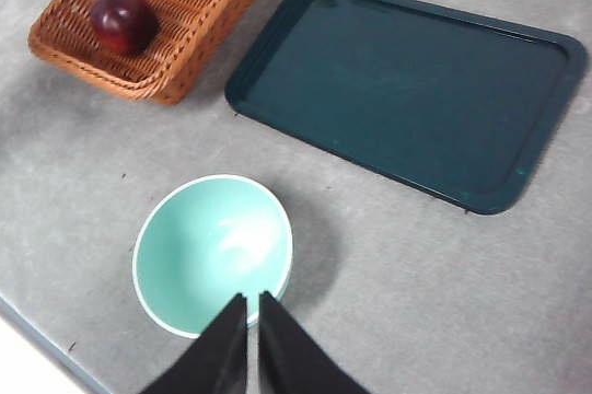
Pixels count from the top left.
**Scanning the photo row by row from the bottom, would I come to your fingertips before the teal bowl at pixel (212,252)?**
yes

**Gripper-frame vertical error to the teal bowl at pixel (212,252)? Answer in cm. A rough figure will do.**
12 cm down

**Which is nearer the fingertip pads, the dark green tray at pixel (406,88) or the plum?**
the dark green tray

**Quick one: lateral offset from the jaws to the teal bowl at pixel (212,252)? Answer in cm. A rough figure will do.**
3 cm left

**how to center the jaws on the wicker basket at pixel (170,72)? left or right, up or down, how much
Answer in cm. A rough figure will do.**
7 cm left, 1 cm up

